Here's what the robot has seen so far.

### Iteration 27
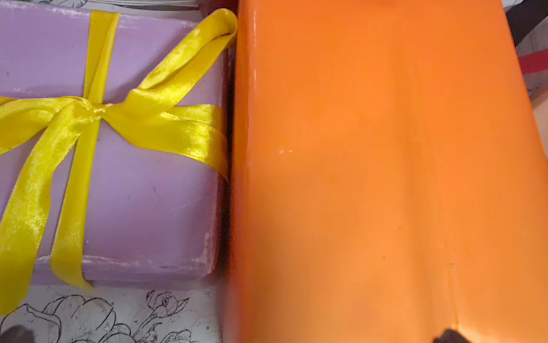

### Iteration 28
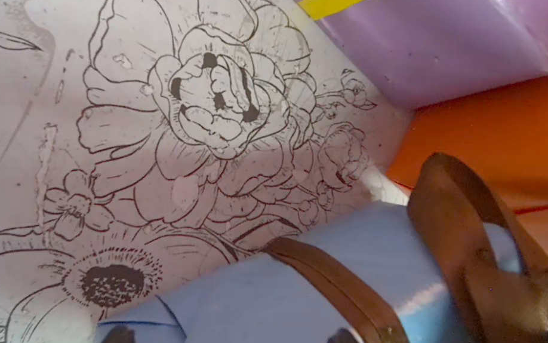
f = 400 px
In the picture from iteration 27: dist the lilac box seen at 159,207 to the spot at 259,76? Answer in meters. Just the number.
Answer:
0.074
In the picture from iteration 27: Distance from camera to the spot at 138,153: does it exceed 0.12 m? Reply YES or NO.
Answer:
YES.
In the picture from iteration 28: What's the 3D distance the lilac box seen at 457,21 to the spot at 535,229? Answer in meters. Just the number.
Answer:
0.077
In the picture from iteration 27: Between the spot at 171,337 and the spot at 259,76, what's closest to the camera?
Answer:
spot at 259,76
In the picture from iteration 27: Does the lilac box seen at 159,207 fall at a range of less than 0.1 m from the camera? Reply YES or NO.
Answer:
NO.
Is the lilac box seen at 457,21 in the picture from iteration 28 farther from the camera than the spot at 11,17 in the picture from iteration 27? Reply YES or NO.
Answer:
NO.
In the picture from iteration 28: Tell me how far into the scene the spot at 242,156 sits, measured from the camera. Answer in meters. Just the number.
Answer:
0.177
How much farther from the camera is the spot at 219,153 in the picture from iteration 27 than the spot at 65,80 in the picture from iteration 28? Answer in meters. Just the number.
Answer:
0.058
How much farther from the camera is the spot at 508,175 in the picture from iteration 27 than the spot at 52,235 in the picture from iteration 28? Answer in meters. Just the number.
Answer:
0.045
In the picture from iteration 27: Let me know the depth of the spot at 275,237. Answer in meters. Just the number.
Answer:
0.162
